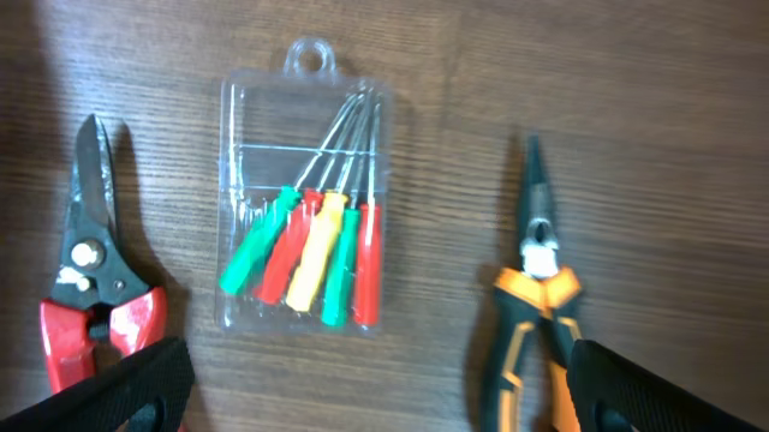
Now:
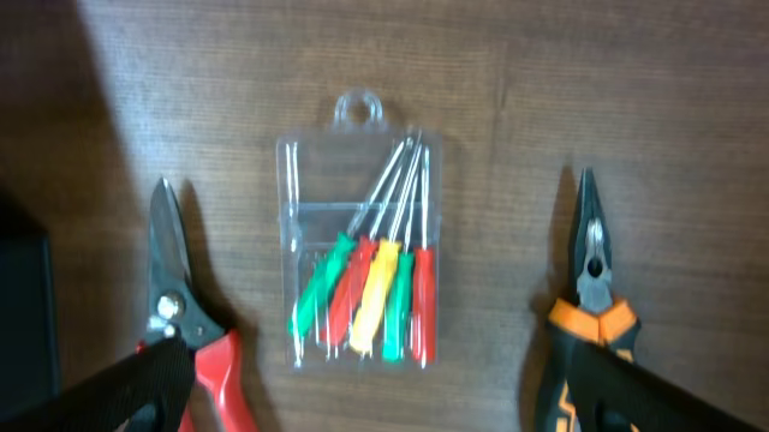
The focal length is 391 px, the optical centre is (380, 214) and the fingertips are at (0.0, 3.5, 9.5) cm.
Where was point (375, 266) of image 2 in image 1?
[318, 221]
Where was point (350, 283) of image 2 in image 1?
[290, 237]
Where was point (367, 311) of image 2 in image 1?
[307, 268]
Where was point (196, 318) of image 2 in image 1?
[116, 271]
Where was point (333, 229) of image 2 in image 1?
[277, 180]
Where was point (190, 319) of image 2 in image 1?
[109, 272]
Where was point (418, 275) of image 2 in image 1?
[364, 232]
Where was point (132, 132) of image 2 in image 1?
[66, 68]
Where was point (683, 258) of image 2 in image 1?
[620, 232]
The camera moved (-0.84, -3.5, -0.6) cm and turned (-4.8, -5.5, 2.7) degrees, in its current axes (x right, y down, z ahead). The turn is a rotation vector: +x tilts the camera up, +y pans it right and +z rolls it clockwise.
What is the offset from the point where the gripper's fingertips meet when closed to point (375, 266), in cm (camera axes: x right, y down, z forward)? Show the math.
Match in image 1: (318, 221)
Lens distortion: small
Corrected for the turn = (318, 221) rotated by (4.8, 5.5, -2.7) degrees = (356, 190)
Disparity in y = 190 − 266 = -76 px
Pixels from centre = 190 − 214 = -24 px
Depth = (focal length × move down − pixels from centre × move ahead) ÷ disparity = (391 × (-3.5) − (-24) × (-0.6)) ÷ (-76) = (-1368.5 − 14.4) ÷ (-76) = -1382.9 ÷ (-76) = 18.2 cm
Right of the camera = (x − centre x) × depth ÷ focal length = (375 − 380) × 18.2 ÷ 391 = -0.2 cm
Down from the camera = (y − centre y) × depth ÷ focal length = (266 − 214) × 18.2 ÷ 391 = 2.4 cm
From the fingertips = (right, down, depth) − fingertips = (-0.2, 2.4, 18.2) − (0.0, 3.5, 9.5) = (-0.2, -1.1, 8.7) cm
Is that point where the fingertips would close? no
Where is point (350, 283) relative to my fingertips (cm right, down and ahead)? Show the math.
Match in image 1: (290, 237)
Lens distortion: small
Corrected for the turn = (290, 237) rotated by (4.8, 5.5, -2.7) degrees = (329, 207)
Disparity in y = 207 − 283 = -76 px
Pixels from centre = 207 − 214 = -7 px
Depth = (focal length × move down − pixels from centre × move ahead) ÷ disparity = (391 × (-3.5) − (-7) × (-0.6)) ÷ (-76) = (-1368.5 − 4.2) ÷ (-76) = -1372.7 ÷ (-76) = 18.1 cm
Right of the camera = (x − centre x) × depth ÷ focal length = (350 − 380) × 18.1 ÷ 391 = -1.4 cm
Down from the camera = (y − centre y) × depth ÷ focal length = (283 − 214) × 18.1 ÷ 391 = 3.2 cm
From the fingertips = (right, down, depth) − fingertips = (-1.4, 3.2, 18.1) − (0.0, 3.5, 9.5) = (-1.4, -0.3, 8.6) cm
Is that point where the fingertips would close? no
